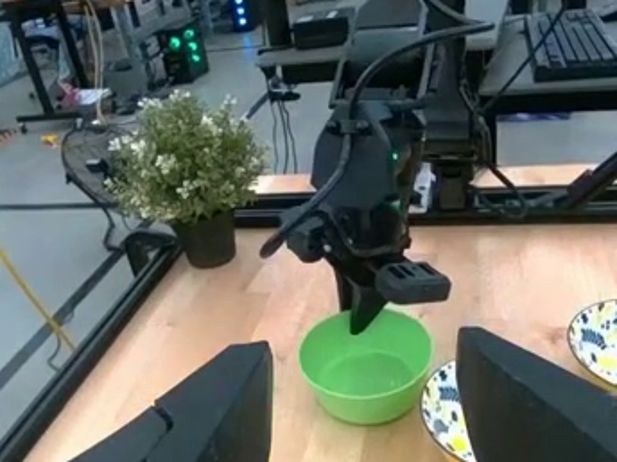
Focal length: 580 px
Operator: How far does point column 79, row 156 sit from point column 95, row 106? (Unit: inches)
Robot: ~76.4 inches
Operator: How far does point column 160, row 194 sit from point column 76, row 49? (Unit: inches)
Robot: ~168.4 inches
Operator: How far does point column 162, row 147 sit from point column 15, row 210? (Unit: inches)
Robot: ~117.4 inches
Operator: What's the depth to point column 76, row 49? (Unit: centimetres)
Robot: Maybe 439.2 centimetres.
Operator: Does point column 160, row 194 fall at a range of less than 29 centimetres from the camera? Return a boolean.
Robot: False
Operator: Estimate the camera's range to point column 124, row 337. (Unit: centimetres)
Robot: It's 65.1 centimetres away.
